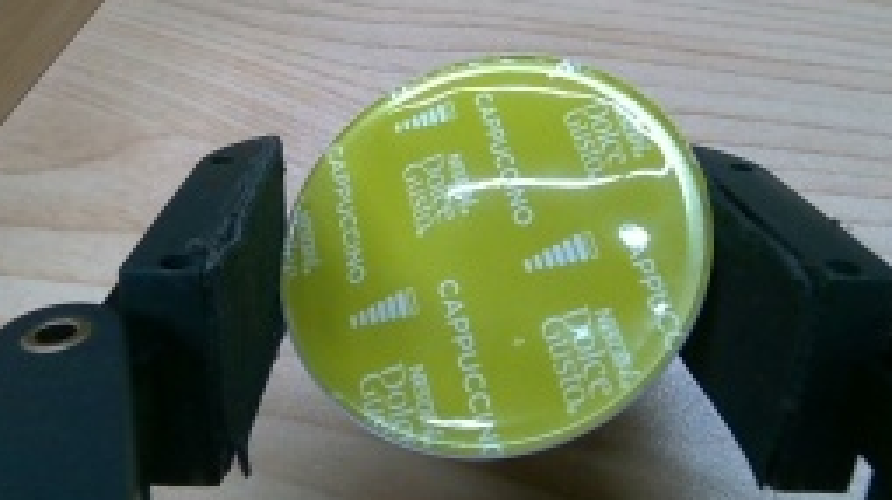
**Question:** Does the yellow-green cappuccino capsule fit in 9 cm of space side to side?
[A] No [B] Yes
**Answer:** B

**Question:** How far away from the viewer does the yellow-green cappuccino capsule sit?
[A] 3.6 cm [B] 5.3 cm [C] 2.4 cm [D] 7.8 cm
**Answer:** D

